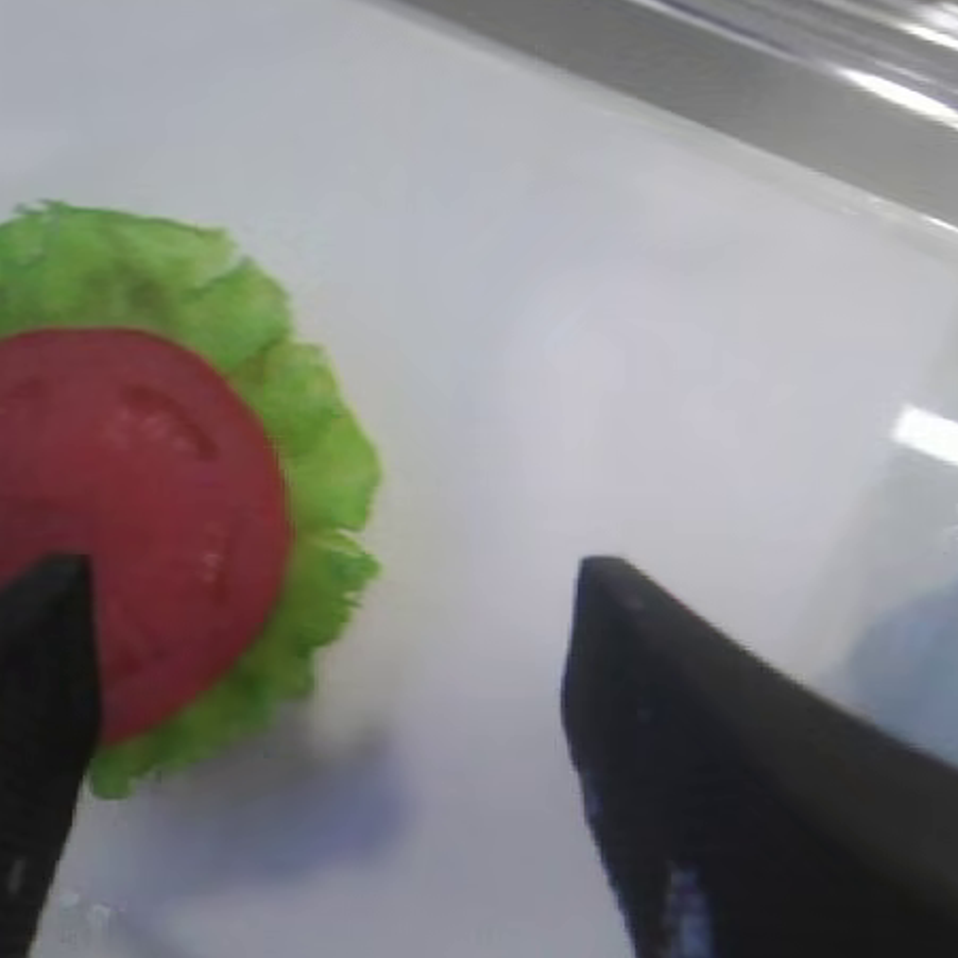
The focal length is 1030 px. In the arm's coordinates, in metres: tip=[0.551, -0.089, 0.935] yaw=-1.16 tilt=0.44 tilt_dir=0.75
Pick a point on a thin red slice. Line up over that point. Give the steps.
Thin red slice: pixel (103, 442)
Where the gripper would land: (402, 555)
Error right in the image ≈ -0.054 m
Error up in the image ≈ 0.024 m
Image right, in the arm's axes = (cos(yaw), sin(yaw)) = (cos(-1.16), sin(-1.16)) = (0.399, -0.917)
Image up, in the arm's axes = (-sin(yaw), cos(yaw)) = (0.917, 0.399)
Move = error right * image right + error up * image up = -0.054 * (0.399, -0.917) + 0.024 * (0.917, 0.399) = (0.000, 0.059) m
Target = tip + move = (0.551, -0.089) + (0.000, 0.059) = (0.551, -0.030) m
Length of the move = sqrt(0.000^2 + 0.059^2) = 0.059 m
Already lined up (within 0.02 m)? 0.059 >= 0.02, so no
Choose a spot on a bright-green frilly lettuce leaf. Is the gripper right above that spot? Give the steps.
Bright-green frilly lettuce leaf: pixel (64, 266)
Where the gripper would land: (402, 555)
Error right in the image ≈ -0.065 m
Error up in the image ≈ 0.058 m
Image right, in the arm's axes = (cos(yaw), sin(yaw)) = (cos(-1.16), sin(-1.16)) = (0.399, -0.917)
Image up, in the arm's axes = (-sin(yaw), cos(yaw)) = (0.917, 0.399)
Move = error right * image right + error up * image up = -0.065 * (0.399, -0.917) + 0.058 * (0.917, 0.399) = (0.027, 0.083) m
Target = tip + move = (0.551, -0.089) + (0.027, 0.083) = (0.578, -0.006) m
Length of the move = sqrt(0.027^2 + 0.083^2) = 0.087 m
Lined up (within 0.02 m)? 0.087 >= 0.02, so no
